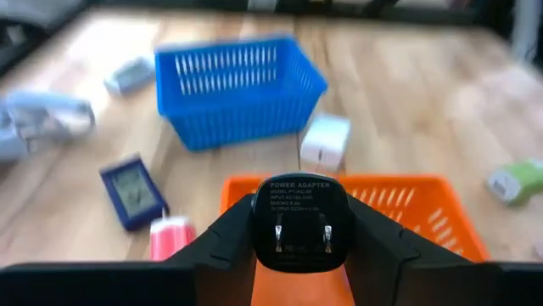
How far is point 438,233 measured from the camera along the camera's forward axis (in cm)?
17.9

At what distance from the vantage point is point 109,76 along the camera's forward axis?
0.33 meters

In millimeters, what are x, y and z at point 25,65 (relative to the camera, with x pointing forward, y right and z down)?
(356, -324, -117)

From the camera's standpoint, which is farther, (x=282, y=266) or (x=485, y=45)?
(x=485, y=45)

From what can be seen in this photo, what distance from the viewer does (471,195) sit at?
0.25 meters

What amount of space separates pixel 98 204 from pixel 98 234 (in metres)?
0.03

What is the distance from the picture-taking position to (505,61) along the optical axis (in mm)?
428

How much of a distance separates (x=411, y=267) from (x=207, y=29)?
0.48 metres

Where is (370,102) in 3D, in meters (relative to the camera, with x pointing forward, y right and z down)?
(0.339, 0.119, -0.066)

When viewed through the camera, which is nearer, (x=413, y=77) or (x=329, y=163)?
(x=329, y=163)

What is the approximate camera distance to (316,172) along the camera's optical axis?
0.857 feet

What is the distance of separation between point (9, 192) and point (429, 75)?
496 millimetres

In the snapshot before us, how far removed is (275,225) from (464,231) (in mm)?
141

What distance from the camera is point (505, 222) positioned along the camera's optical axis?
23.3cm

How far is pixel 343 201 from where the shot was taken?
82 mm

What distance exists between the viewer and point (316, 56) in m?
0.41

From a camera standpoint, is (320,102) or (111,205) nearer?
(111,205)
